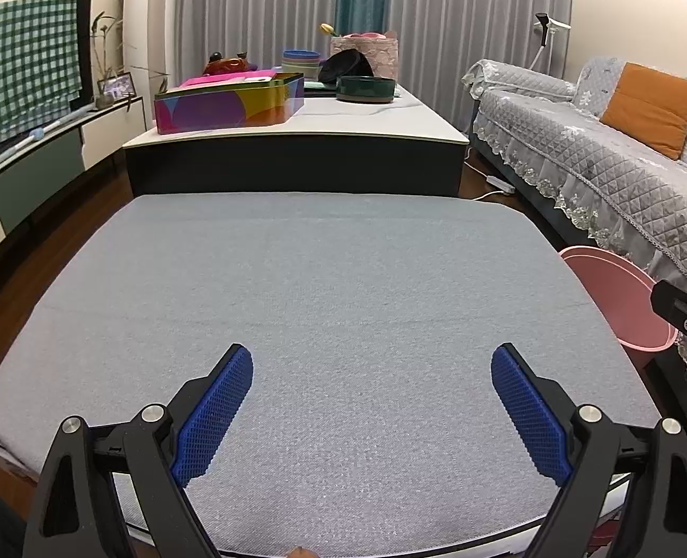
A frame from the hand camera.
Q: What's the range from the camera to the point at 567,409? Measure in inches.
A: The camera sees the point at 567,409 at a depth of 2.6 in.
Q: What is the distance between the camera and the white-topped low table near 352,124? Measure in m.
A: In this image, the depth of the white-topped low table near 352,124 is roughly 0.489 m.
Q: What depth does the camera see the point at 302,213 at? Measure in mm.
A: Looking through the camera, the point at 302,213 is about 451 mm away.
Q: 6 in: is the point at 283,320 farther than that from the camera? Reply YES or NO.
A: YES
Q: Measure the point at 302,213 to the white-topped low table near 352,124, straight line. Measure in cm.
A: The direct distance between the point at 302,213 and the white-topped low table near 352,124 works out to 17.7 cm.
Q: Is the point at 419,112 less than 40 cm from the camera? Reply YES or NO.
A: NO
